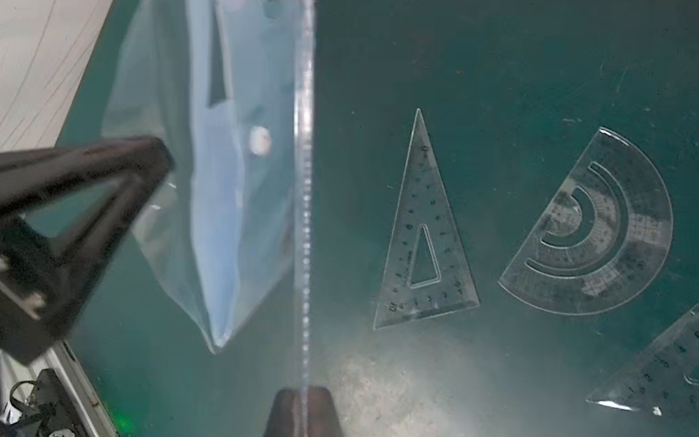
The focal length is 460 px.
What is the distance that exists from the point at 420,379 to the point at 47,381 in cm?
41.4

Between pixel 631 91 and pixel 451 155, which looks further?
pixel 451 155

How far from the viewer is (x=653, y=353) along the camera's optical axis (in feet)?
0.84

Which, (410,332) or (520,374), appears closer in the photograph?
(520,374)

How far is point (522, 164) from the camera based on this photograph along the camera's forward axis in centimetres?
28.8

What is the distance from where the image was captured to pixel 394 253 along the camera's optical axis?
1.054 feet

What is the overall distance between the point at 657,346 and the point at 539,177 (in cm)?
9.3

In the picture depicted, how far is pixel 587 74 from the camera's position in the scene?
275mm

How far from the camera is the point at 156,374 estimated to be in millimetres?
422

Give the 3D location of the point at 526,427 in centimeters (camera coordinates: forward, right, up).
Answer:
(27.9, 9.3, -10.2)

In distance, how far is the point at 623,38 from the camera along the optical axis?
267mm

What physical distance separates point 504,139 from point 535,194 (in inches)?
1.40

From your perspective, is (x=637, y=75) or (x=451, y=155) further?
(x=451, y=155)

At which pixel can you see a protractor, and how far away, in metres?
[592,230], 0.270 metres

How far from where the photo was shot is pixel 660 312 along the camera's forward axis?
0.26m

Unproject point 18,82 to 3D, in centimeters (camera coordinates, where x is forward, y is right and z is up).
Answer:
(50.6, -40.4, 15.4)

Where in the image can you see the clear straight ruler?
(305, 180)

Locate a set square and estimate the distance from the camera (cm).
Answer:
(423, 237), 31.3 cm

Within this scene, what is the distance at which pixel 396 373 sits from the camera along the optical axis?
1.035 ft

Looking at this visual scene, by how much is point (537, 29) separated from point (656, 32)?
5.9 cm
